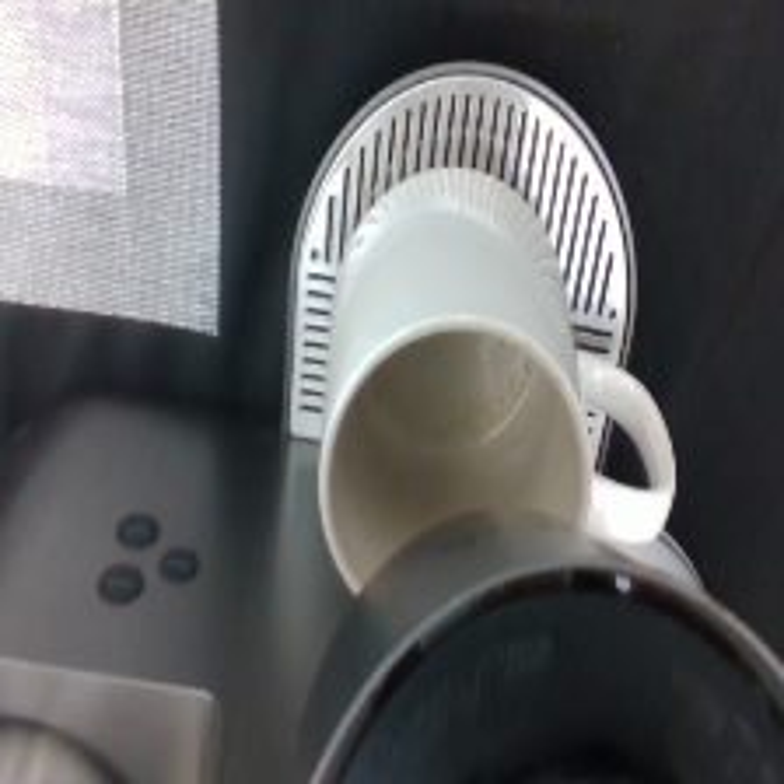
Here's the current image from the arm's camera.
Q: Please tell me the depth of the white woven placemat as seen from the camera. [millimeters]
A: 372 mm
